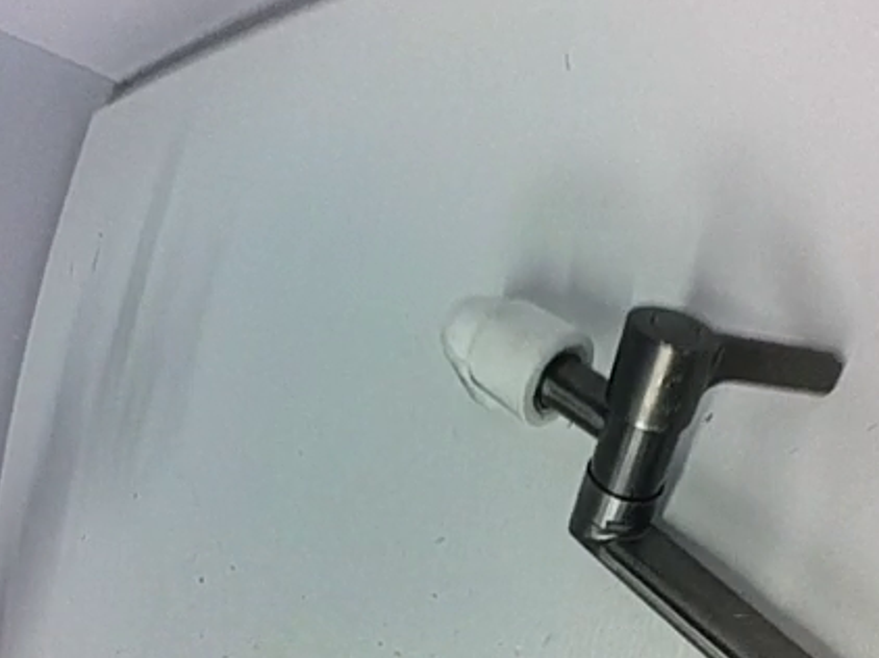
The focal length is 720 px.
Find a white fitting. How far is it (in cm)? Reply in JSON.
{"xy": [498, 342], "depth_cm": 25.0}
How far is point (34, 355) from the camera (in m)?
0.693
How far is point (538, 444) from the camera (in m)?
0.286
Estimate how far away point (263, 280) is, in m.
0.430
